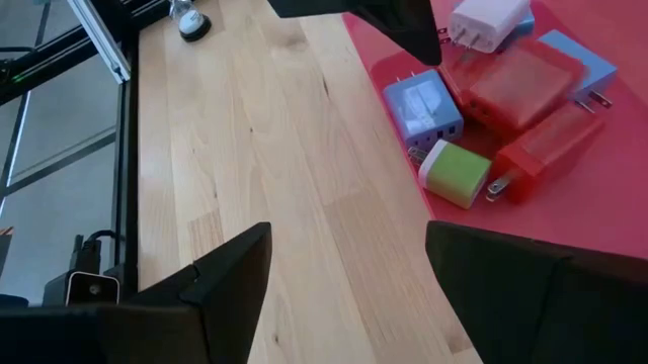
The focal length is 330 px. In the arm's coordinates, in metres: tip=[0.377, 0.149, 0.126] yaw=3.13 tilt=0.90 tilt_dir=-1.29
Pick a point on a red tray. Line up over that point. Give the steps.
Red tray: at (583, 212)
Going straight down, the gripper lands at: (407, 298)
Gap right in the image ≈ 0.119 m
Gap up in the image ≈ 0.048 m
Image right, in the arm's axes = (cos(yaw), sin(yaw)) = (cos(3.13), sin(3.13)) = (-1.000, 0.012)
Image up, in the arm's axes = (-sin(yaw), cos(yaw)) = (-0.012, -1.000)
Move = gap right × image right + gap up × image up = 0.119 × (-1.000, 0.012) + 0.048 × (-0.012, -1.000) = (-0.120, -0.047) m
Goal = tip + move = (0.377, 0.149) + (-0.120, -0.047) = (0.257, 0.102) m
Length of the move = √((-0.120)² + (-0.047)²) = 0.129 m
Lined up before moving (within 0.02 m)? 0.129 ≥ 0.02, so no
